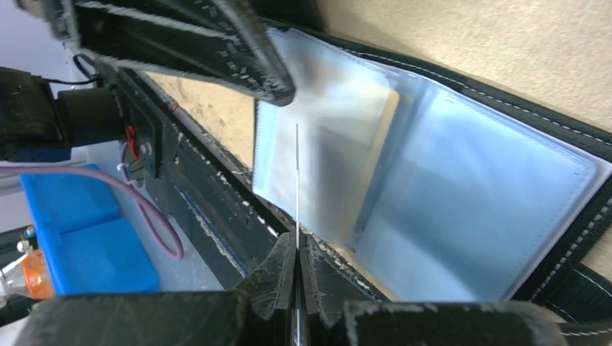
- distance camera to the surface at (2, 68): 34.2 cm.
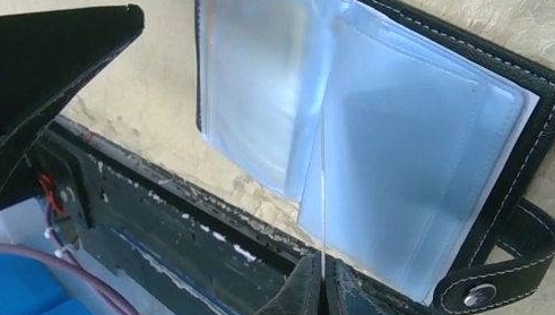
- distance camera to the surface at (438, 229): 16.7 cm.
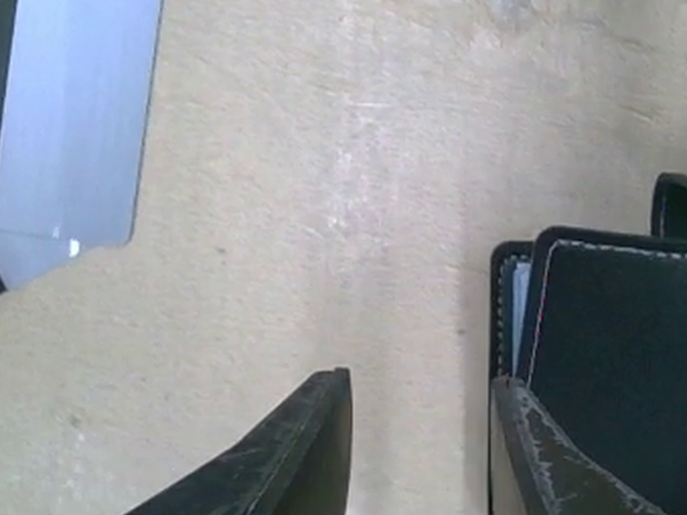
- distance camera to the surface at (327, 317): 22.2 cm.
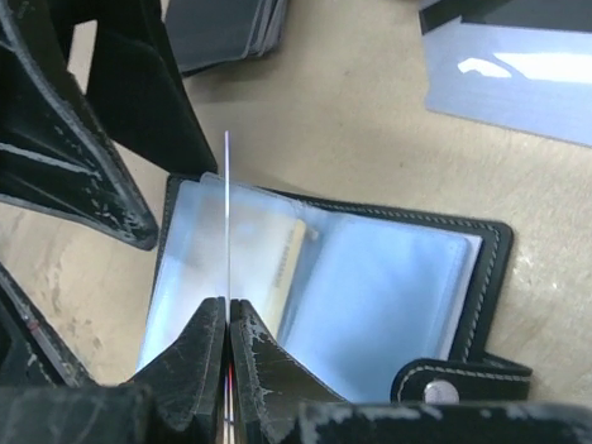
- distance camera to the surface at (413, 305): 19.5 cm.
